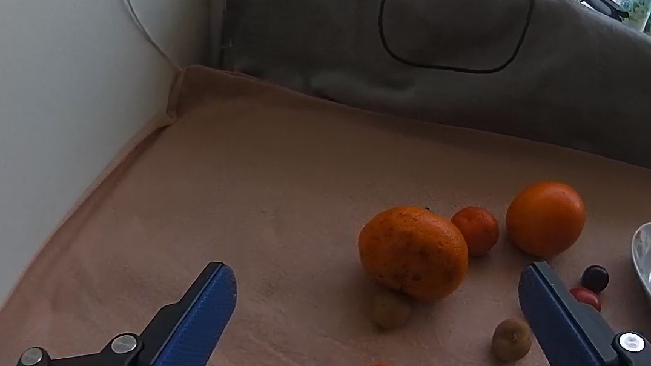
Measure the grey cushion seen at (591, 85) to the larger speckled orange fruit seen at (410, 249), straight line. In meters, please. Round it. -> 0.32
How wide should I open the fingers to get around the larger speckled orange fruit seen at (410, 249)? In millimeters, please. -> 71
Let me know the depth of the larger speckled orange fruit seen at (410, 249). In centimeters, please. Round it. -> 21
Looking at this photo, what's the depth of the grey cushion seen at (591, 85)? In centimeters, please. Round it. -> 38
